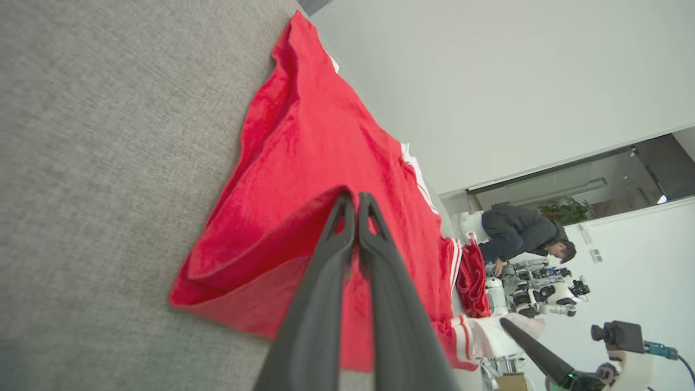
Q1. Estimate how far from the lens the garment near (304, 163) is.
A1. 199mm

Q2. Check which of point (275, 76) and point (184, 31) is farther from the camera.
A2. point (275, 76)

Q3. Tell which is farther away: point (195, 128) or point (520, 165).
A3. point (520, 165)

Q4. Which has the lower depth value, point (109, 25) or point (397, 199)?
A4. point (109, 25)

